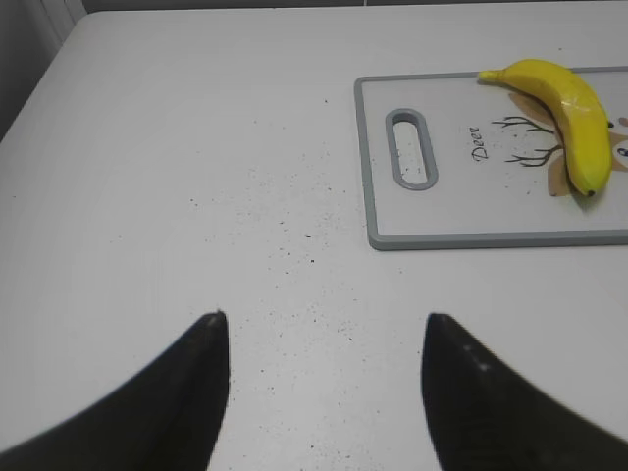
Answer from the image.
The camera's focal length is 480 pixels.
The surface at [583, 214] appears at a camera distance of 41 centimeters.
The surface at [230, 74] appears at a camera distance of 56 centimeters.
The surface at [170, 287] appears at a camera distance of 38 centimeters.
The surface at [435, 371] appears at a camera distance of 11 centimeters.
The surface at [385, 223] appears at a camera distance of 41 centimeters.
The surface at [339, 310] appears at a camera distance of 37 centimeters.
